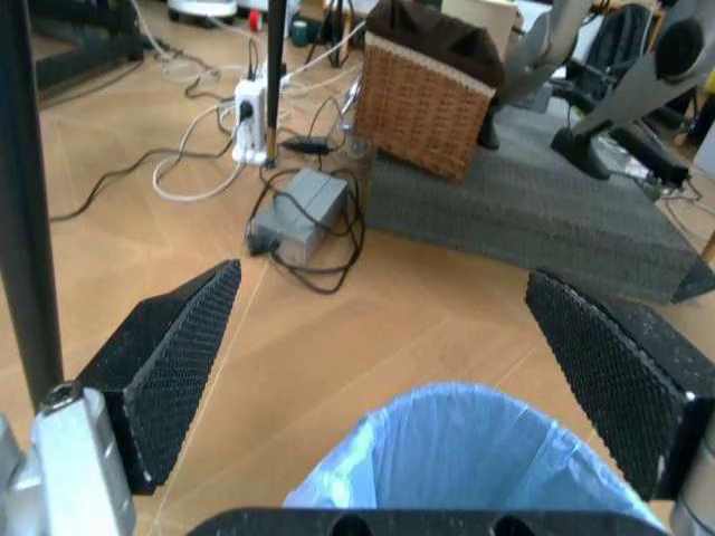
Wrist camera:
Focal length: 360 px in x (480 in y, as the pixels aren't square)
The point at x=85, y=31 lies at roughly 1485 millimetres from the camera.
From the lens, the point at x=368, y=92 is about 802 millimetres away.
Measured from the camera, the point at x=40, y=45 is 1441 millimetres away.
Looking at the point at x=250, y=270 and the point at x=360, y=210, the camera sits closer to the point at x=250, y=270.
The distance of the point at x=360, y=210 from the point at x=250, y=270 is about 315 millimetres.
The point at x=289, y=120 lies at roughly 1242 millimetres from the camera.
